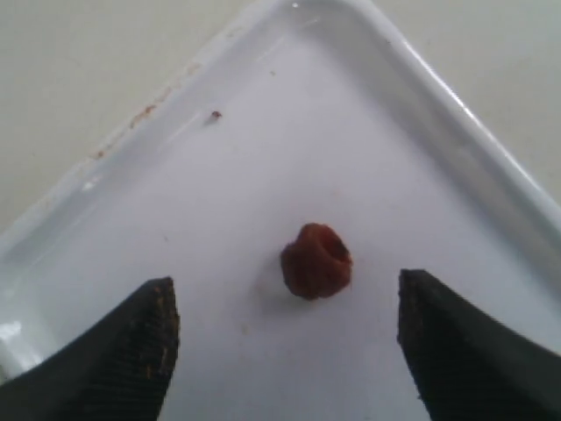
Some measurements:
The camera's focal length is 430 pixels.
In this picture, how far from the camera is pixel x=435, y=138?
Around 163 mm.
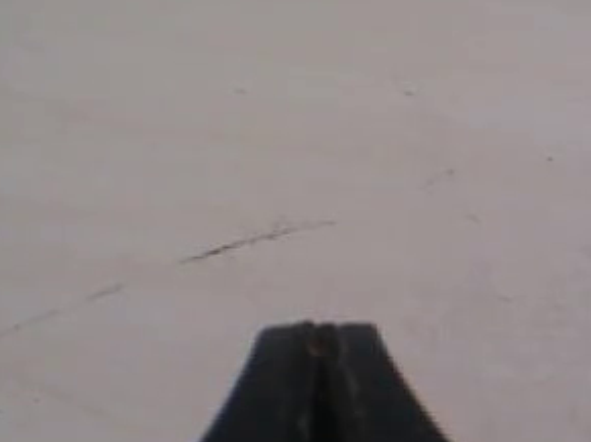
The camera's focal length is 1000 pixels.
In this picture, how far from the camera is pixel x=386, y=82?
Around 489 mm.
